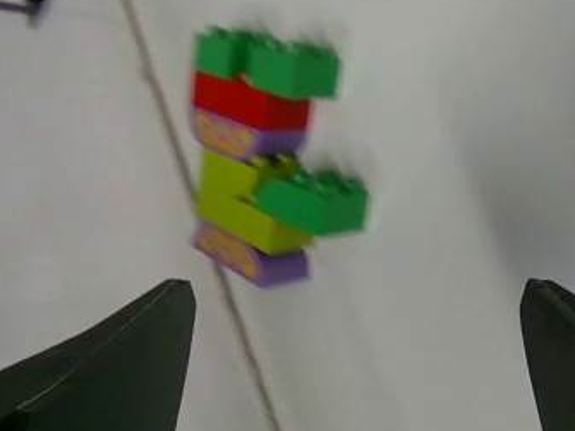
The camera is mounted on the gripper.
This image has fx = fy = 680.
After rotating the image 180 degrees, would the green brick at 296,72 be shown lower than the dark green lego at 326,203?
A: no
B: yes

B

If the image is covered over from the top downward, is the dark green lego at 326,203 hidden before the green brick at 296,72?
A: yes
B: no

B

